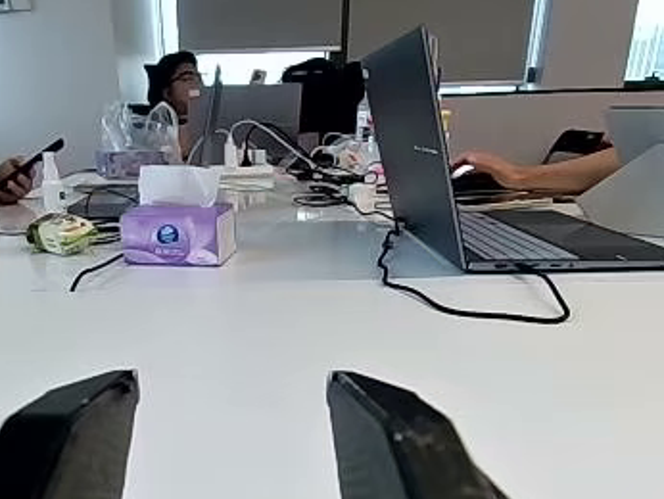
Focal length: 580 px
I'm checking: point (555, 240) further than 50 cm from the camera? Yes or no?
yes
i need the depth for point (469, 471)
about 6.5 cm
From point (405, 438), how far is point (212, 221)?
about 61.3 cm
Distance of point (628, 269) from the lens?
about 67.7 cm
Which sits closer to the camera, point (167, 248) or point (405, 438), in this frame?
point (405, 438)
